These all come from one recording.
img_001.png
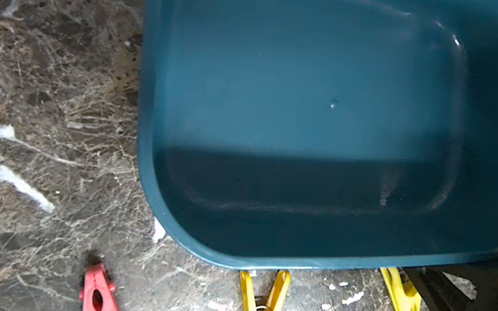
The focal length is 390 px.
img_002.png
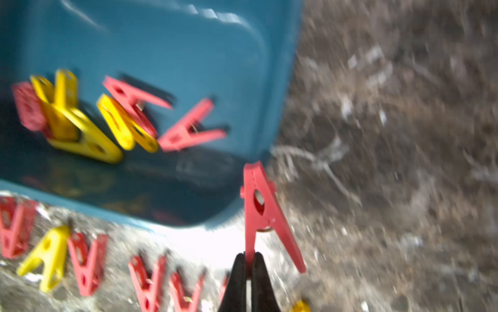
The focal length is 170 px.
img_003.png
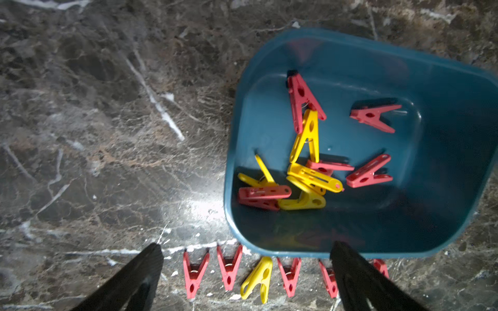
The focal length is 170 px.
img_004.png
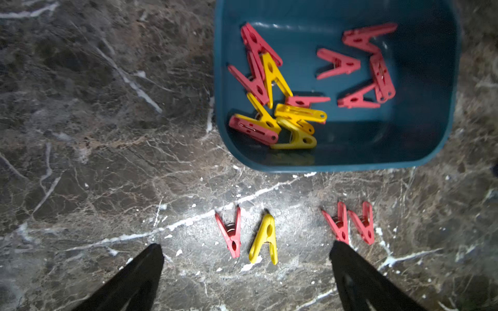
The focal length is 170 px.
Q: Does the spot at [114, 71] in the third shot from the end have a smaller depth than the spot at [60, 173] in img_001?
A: Yes
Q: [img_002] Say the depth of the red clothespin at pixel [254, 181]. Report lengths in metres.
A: 0.076 meters
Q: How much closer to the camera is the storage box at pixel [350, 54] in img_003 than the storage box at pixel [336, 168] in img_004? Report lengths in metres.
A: 0.028 meters
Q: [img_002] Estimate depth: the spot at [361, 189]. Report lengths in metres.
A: 0.153 meters
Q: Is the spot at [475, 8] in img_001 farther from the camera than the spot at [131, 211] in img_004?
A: Yes
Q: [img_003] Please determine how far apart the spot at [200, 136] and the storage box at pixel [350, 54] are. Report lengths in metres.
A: 0.148 meters
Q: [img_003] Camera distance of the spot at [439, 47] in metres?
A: 0.200 meters
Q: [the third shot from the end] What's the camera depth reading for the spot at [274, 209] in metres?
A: 0.078 meters
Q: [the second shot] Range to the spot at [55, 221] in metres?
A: 0.177 meters
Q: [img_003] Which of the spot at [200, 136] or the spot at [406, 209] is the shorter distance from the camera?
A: The spot at [200, 136]
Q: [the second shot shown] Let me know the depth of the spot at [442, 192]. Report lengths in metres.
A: 0.148 meters
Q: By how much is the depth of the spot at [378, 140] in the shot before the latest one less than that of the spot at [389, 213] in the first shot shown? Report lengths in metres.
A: 0.059 meters
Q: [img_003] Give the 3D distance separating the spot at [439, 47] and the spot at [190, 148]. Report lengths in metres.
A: 0.303 meters
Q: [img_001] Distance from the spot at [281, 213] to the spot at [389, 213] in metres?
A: 0.084 meters
